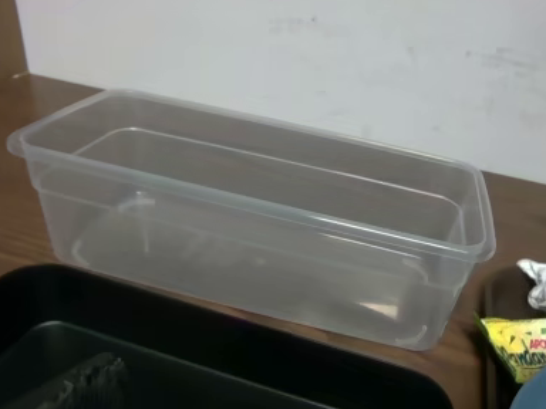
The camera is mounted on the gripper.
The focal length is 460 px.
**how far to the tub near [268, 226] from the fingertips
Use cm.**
20.0 cm.

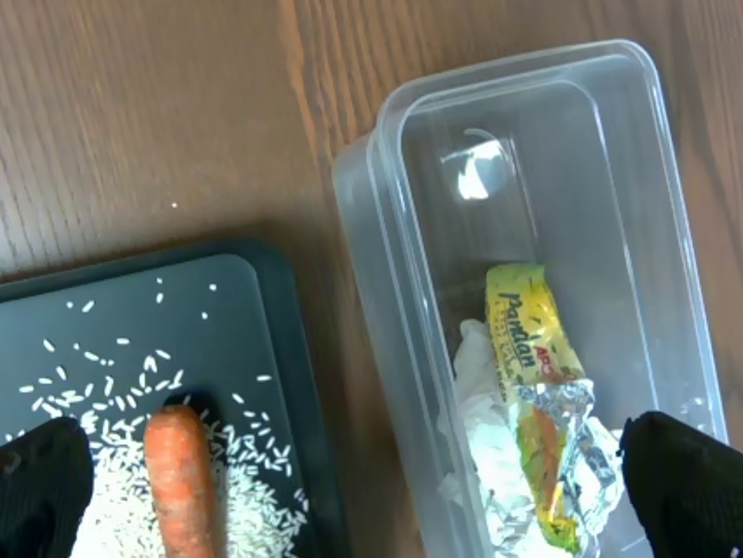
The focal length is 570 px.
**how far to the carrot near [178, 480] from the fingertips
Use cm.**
18.6 cm.

